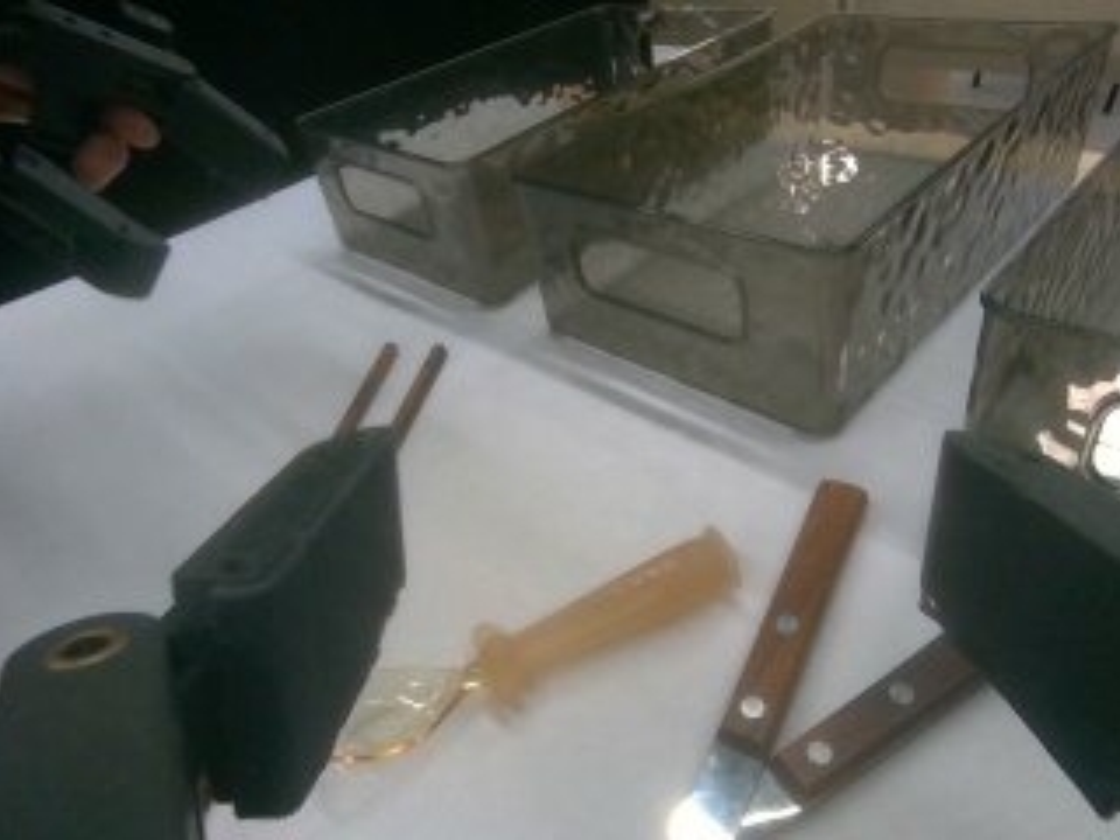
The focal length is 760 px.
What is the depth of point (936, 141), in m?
0.445
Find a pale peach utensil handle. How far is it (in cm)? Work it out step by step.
Position in the image: (684, 579)
Edge pixels: (481, 674), (729, 550)
Size in pixels = √((729 − 481)² + (674 − 550)²) = 277 px
Physical size ≈ 8.0 cm
Depth = focal length × physical size / size in pixels = 760 × 8.0 / 277 = 21.9 cm
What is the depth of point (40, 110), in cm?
24.9
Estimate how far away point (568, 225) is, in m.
0.306
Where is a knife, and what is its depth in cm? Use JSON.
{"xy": [901, 705], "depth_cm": 18.7}
